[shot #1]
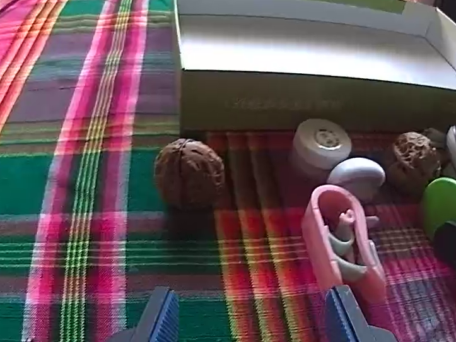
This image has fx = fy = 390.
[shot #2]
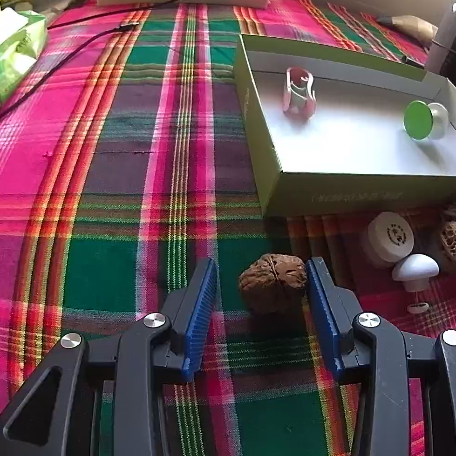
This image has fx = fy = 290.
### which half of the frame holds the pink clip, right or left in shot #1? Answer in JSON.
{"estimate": "right"}

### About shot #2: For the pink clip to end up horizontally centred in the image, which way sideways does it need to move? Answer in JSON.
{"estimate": "left"}

